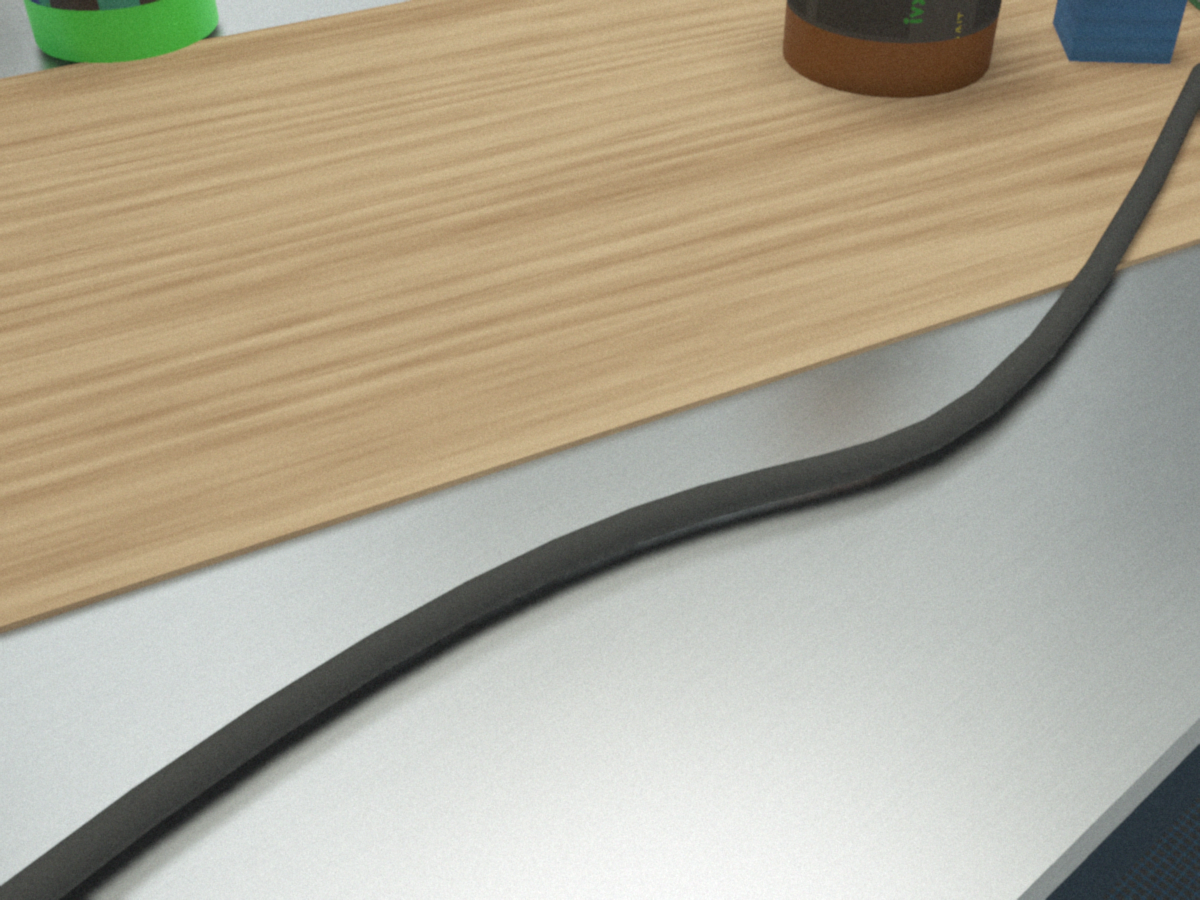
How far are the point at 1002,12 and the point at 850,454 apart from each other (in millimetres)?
224

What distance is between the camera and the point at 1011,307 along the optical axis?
27.6 centimetres

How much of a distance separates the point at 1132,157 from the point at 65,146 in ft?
0.869

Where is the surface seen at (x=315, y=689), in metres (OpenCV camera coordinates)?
(-0.041, 0.034, 0.190)

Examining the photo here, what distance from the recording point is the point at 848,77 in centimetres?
35.0

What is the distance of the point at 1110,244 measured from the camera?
28.0 centimetres

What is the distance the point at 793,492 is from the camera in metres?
0.226

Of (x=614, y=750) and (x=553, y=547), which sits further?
(x=553, y=547)

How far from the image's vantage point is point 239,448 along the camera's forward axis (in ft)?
0.790

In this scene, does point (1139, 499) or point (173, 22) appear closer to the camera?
point (1139, 499)

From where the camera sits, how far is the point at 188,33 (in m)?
0.380

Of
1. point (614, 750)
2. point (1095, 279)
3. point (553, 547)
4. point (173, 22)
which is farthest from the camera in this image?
point (173, 22)

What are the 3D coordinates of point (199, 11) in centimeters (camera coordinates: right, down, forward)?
(-11.5, -12.6, 38.1)

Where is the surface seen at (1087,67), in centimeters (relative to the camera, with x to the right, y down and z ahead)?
(13.4, -10.5, 36.3)

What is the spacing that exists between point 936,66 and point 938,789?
0.728ft

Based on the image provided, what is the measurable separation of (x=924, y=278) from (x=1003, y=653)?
4.11 inches

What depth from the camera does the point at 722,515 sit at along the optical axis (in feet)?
0.735

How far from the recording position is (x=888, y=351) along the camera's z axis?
0.264m

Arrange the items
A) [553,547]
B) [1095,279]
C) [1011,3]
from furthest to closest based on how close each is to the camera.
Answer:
[1011,3] > [1095,279] > [553,547]

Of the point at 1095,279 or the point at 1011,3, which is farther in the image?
the point at 1011,3

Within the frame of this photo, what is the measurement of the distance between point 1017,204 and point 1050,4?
12.6 cm

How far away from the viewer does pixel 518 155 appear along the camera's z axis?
32.7 centimetres

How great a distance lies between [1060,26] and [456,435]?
23.8 centimetres
